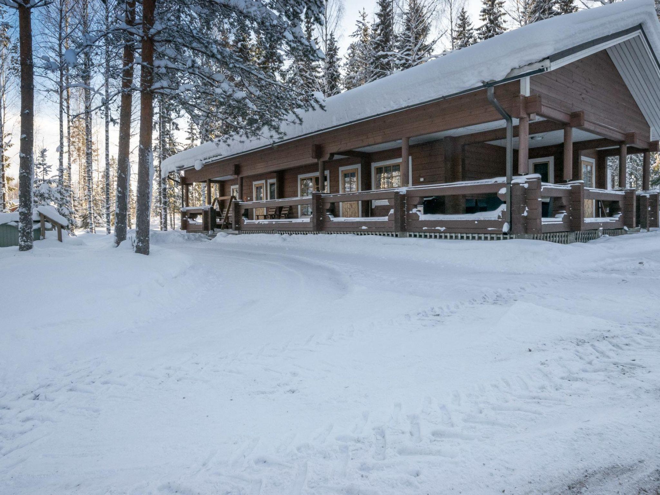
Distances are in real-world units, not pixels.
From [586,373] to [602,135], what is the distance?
38.1ft

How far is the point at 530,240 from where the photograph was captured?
8.35 meters

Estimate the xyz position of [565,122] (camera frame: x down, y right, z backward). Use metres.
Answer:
(-3.16, 5.96, -10.27)

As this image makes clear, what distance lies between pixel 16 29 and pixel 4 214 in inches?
164

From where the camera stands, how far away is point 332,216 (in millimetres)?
13398

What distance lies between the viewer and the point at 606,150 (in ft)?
47.6

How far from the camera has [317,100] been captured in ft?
30.5

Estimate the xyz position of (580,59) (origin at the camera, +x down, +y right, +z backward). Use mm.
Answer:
(-5103, 6821, -11023)

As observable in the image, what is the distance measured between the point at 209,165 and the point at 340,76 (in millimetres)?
13061

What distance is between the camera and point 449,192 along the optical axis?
9.74m

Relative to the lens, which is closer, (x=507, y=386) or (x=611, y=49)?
(x=507, y=386)

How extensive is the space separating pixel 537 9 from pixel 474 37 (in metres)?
4.26

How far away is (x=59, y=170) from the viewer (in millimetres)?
18328

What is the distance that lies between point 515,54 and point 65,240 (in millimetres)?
12107

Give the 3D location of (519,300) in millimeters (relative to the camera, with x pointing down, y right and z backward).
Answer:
(673, 2385, -5117)

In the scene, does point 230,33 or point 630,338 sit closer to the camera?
point 630,338

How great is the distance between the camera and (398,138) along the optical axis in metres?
11.5

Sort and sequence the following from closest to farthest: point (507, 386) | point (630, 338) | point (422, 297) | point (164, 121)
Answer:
1. point (507, 386)
2. point (630, 338)
3. point (422, 297)
4. point (164, 121)

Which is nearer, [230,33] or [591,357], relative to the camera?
[591,357]

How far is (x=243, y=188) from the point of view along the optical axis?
837 inches

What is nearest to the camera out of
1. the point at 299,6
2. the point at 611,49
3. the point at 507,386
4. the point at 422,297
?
the point at 507,386

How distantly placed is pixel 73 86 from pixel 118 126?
201cm

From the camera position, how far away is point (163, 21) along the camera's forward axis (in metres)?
8.50
